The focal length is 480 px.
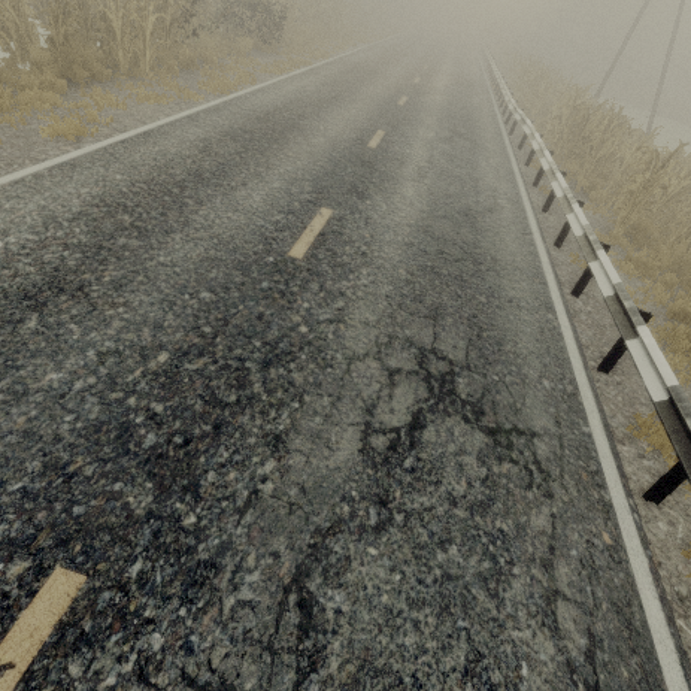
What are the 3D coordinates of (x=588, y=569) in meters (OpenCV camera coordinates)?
(1.77, 1.63, 3.42)

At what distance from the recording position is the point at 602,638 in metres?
3.02

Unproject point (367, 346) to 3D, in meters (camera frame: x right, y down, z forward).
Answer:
(0.22, 0.02, 4.76)

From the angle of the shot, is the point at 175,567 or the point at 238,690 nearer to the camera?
the point at 238,690

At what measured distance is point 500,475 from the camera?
3.89 meters

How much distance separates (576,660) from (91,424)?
3.47 meters

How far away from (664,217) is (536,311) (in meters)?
9.13

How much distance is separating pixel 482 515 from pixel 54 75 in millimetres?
10549

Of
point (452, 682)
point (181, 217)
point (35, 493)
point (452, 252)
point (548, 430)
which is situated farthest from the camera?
point (452, 252)

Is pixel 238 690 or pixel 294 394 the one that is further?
pixel 294 394

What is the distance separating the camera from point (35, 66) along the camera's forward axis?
959 centimetres

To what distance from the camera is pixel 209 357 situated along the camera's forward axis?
4075 mm

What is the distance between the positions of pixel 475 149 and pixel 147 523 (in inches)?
512

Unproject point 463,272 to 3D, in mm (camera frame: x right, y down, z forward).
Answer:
(1667, -1023, 6760)

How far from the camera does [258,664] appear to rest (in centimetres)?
239

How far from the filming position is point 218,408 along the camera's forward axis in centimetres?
365

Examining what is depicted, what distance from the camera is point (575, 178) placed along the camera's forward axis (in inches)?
565

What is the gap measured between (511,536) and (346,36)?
33.4 meters

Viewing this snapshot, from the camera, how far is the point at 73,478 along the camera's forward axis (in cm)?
294

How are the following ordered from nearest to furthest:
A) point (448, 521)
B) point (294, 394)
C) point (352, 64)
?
1. point (448, 521)
2. point (294, 394)
3. point (352, 64)

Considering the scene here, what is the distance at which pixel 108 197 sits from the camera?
19.7 ft

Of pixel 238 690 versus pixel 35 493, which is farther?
pixel 35 493

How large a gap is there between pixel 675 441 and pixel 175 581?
3916 millimetres
